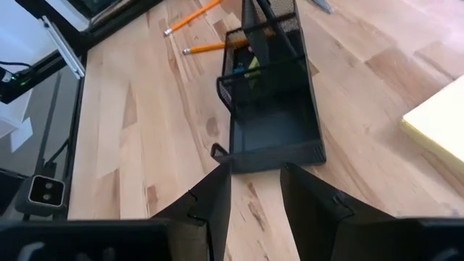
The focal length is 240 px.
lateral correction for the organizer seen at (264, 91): Right.
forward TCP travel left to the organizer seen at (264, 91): 20.1 cm.
